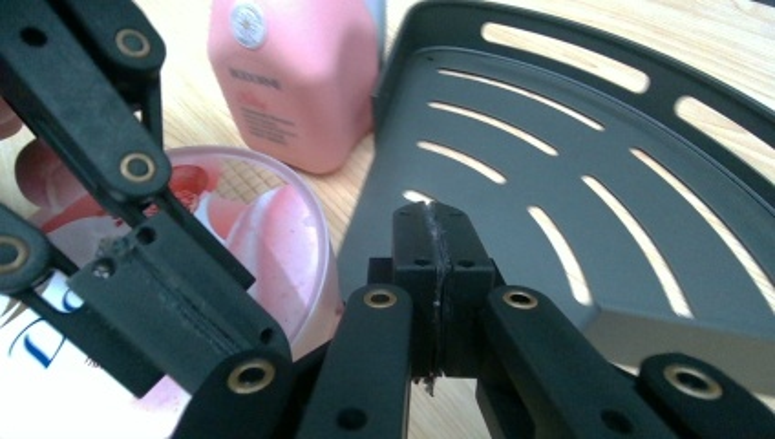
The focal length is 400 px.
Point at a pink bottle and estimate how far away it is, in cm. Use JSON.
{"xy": [291, 48], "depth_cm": 16.6}
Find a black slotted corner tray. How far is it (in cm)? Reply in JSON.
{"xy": [636, 324], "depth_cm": 12.8}
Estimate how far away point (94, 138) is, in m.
0.069
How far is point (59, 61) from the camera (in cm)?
6.9
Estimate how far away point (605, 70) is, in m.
0.288
